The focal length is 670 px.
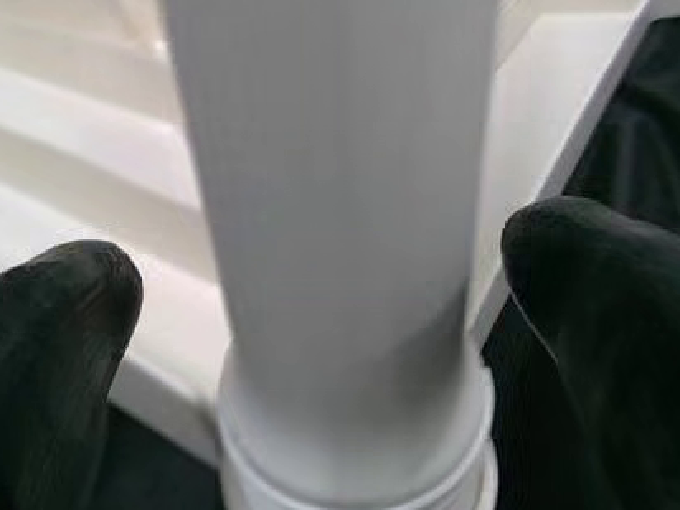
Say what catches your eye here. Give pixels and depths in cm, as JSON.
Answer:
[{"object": "threaded collar", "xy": [360, 507], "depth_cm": 9.7}]

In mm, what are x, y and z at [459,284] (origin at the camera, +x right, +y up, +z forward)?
(15, -4, 84)

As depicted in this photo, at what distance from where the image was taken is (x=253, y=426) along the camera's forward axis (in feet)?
0.318

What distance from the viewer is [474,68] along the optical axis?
6.9 centimetres

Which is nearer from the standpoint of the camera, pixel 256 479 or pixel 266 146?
pixel 266 146

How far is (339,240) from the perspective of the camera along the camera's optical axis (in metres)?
0.071

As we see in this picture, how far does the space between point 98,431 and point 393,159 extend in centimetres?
4.6

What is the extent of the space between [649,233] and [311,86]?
0.149 ft

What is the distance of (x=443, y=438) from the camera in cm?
9.7

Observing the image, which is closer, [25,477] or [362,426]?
[25,477]

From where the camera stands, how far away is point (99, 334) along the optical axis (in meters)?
0.080

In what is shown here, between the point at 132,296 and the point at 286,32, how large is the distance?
0.050m

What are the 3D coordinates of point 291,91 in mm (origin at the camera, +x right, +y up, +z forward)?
(-5, 16, 63)

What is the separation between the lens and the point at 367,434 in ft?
0.298

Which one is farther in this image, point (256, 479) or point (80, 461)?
point (256, 479)

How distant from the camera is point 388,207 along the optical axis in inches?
2.87

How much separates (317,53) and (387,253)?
0.024m

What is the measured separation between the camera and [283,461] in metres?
0.097
